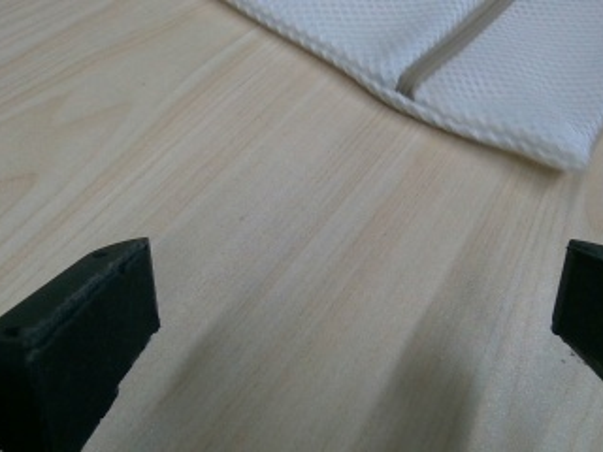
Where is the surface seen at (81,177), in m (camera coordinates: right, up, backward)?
(-0.074, 0.016, -0.141)

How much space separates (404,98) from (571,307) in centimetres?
10.8

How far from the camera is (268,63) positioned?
0.17m

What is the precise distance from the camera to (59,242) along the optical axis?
0.13m

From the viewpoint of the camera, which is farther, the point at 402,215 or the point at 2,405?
the point at 402,215

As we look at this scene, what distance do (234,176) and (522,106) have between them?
12.3 centimetres

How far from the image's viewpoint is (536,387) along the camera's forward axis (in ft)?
0.37

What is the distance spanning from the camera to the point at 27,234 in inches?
5.10

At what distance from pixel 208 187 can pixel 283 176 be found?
26 millimetres

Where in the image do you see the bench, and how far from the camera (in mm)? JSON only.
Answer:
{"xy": [249, 189], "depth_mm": 141}

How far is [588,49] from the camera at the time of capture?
0.19 m

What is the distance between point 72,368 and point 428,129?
14.1 centimetres

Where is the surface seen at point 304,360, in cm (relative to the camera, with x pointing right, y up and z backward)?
(0.1, -3.8, -11.4)

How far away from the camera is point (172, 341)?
115mm

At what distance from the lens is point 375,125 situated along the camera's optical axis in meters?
0.16

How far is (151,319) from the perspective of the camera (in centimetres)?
8.8

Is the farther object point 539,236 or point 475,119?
point 475,119

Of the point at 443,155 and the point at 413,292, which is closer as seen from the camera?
the point at 413,292
